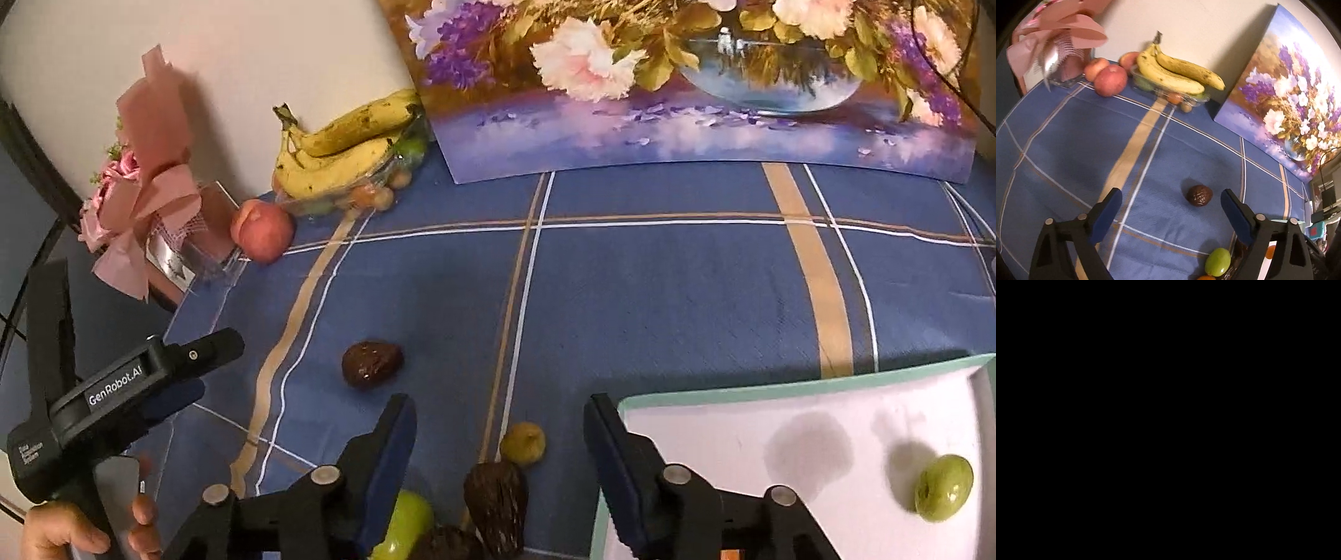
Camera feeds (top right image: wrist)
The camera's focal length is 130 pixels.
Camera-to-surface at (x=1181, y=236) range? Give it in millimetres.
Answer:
170
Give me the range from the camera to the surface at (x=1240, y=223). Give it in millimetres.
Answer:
71
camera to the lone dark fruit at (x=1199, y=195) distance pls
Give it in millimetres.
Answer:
185
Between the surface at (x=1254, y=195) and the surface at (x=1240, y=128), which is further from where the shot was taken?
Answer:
surface at (x=1240, y=128)
